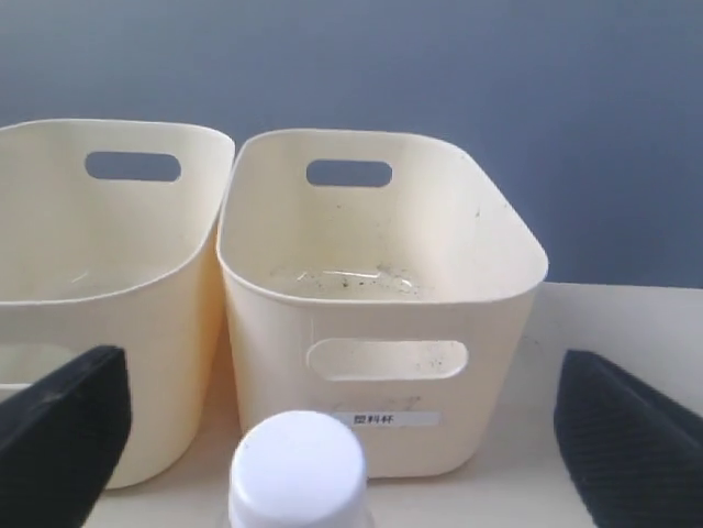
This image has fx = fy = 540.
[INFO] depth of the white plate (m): No white plate in view.
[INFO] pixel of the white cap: x=298, y=468
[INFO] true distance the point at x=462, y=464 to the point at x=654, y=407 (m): 0.27
